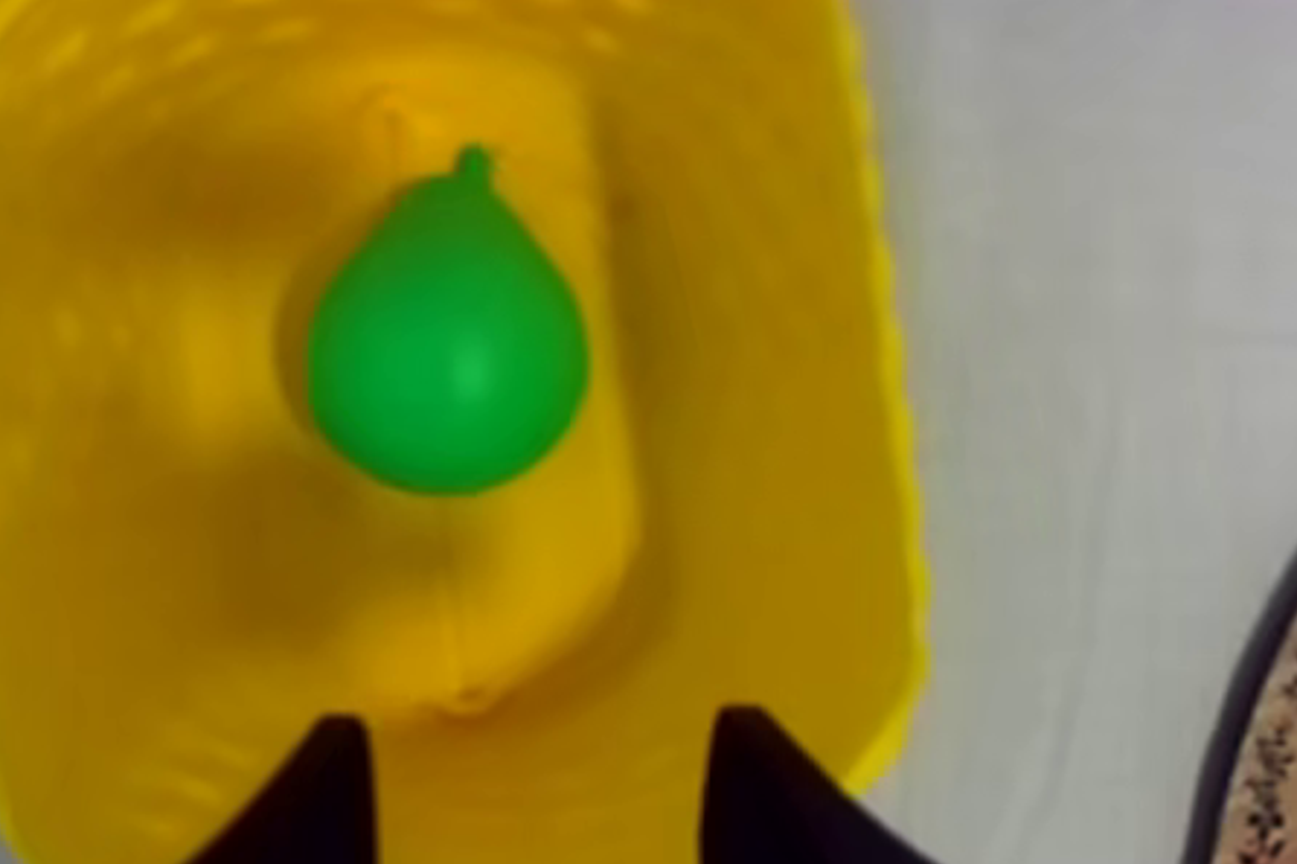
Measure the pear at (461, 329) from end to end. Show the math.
True size ≈ 6.4 cm
Edge pixels: (316, 417), (558, 271)
Size in pixels = √((558 - 316)² + (417 - 271)²) = 283 px
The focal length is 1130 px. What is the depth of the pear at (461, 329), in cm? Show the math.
Distance = focal length · true size / size in pixels = 1130 · 6.4 / 283 = 25.6 cm
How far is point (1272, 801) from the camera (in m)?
0.310
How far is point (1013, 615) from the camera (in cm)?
31.8
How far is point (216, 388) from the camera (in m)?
0.298
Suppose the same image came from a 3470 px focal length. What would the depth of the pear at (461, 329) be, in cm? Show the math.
Distance = focal length · true size / size in pixels = 3470 · 6.4 / 283 = 78.5 cm
